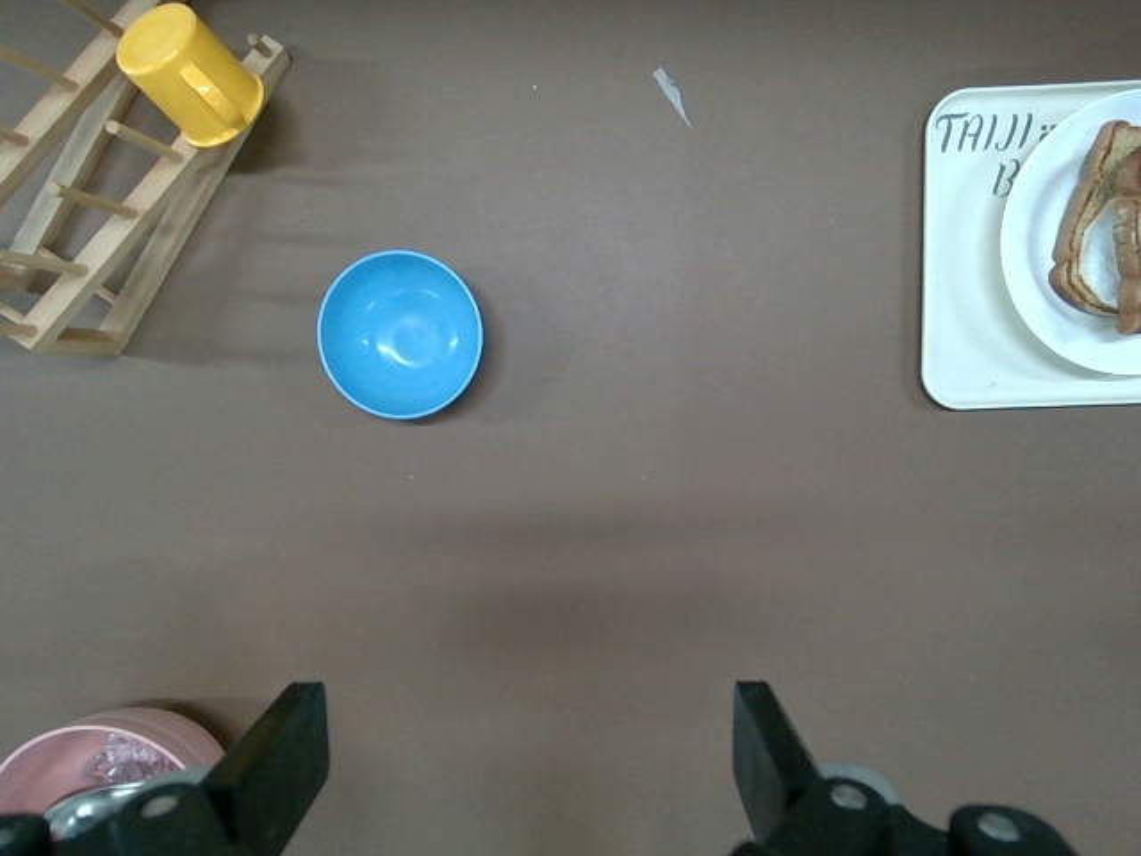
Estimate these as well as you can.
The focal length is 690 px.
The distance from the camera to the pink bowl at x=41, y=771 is 605 mm.
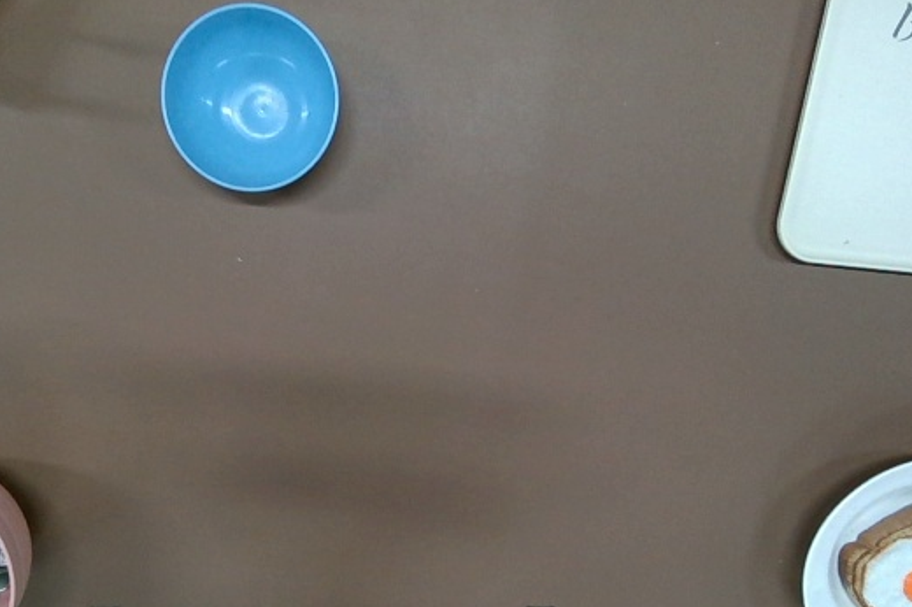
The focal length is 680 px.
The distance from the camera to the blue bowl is 545 mm.
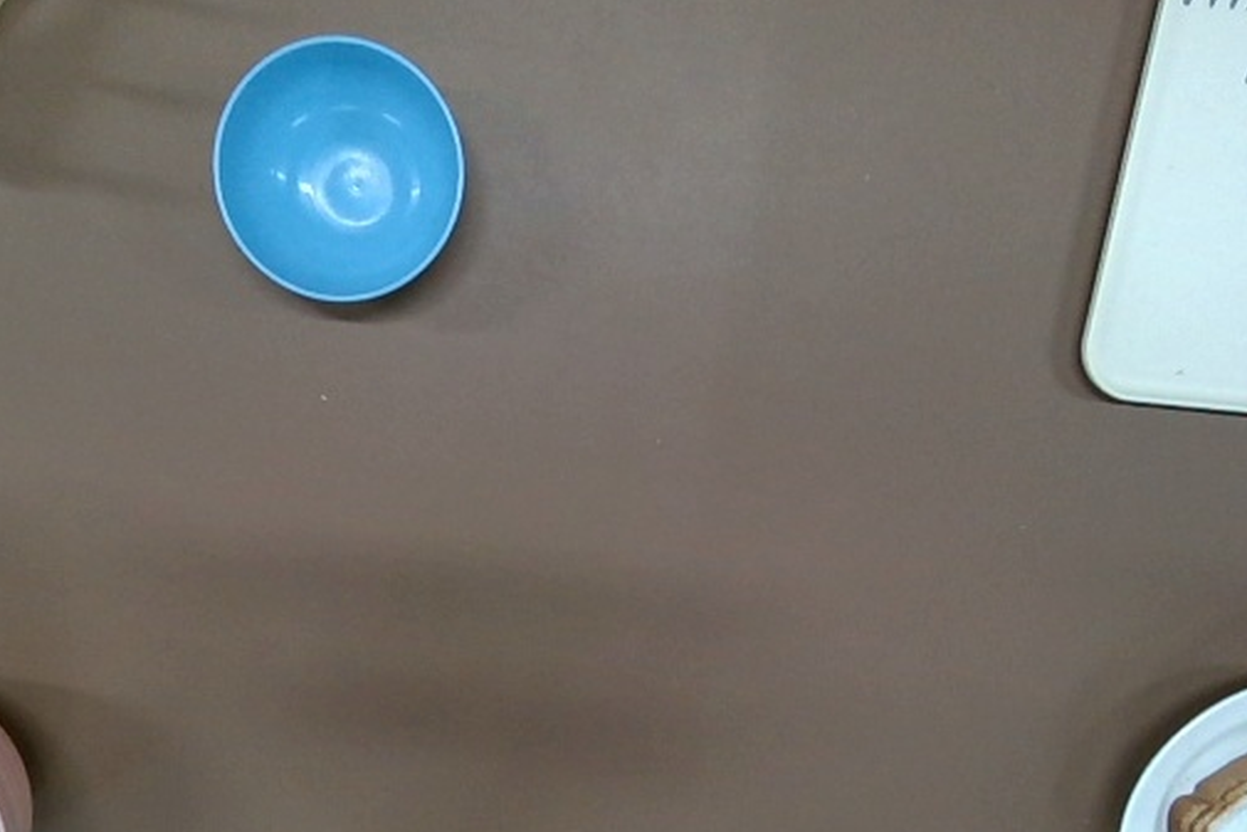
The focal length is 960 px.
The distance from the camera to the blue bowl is 543 mm.
